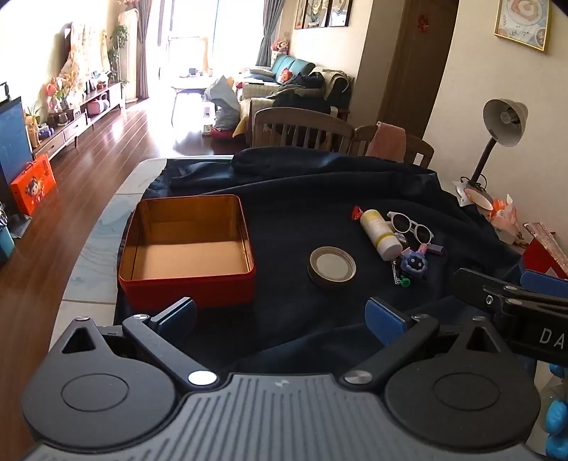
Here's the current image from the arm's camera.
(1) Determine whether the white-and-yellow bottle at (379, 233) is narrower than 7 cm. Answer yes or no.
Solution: yes
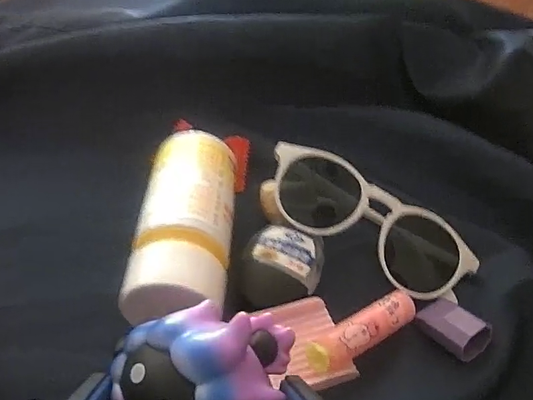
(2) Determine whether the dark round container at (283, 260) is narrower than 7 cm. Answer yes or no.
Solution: yes
